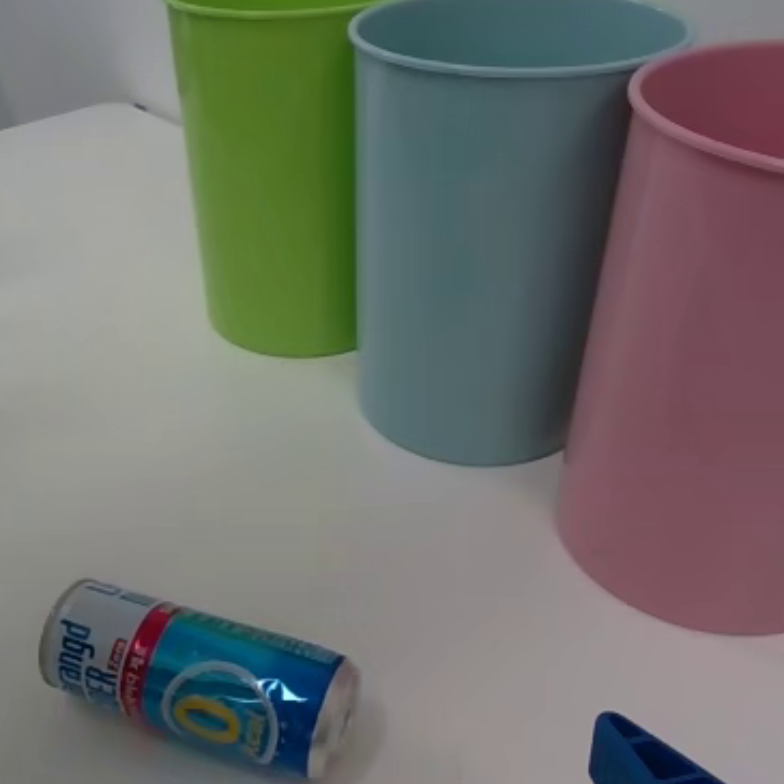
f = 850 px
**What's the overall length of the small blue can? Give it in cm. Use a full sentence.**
From one end to the other, the small blue can is roughly 13.7 centimetres.

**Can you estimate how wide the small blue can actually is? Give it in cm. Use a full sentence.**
A grasp on the small blue can requires a jaw opening of about 5.5 centimetres.

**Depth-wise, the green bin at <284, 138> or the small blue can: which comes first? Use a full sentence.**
Of the green bin at <284, 138> and the small blue can, the shallower in depth is the small blue can.

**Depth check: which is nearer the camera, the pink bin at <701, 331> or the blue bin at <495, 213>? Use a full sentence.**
Of the blue bin at <495, 213> and the pink bin at <701, 331>, the one nearer the lens is the pink bin.

